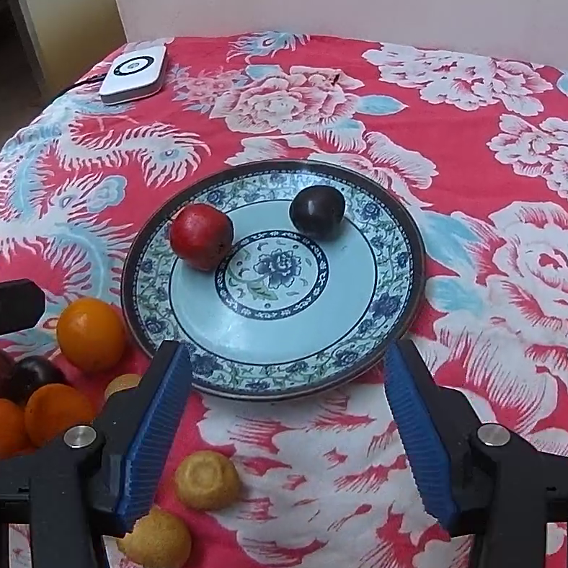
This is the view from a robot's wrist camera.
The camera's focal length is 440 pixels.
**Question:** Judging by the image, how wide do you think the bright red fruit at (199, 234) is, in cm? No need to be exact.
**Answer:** 3 cm

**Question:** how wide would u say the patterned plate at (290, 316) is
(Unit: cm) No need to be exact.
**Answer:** 14 cm

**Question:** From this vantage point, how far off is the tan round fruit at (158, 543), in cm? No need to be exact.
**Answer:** 12 cm

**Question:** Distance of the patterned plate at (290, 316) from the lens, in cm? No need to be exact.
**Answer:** 20 cm

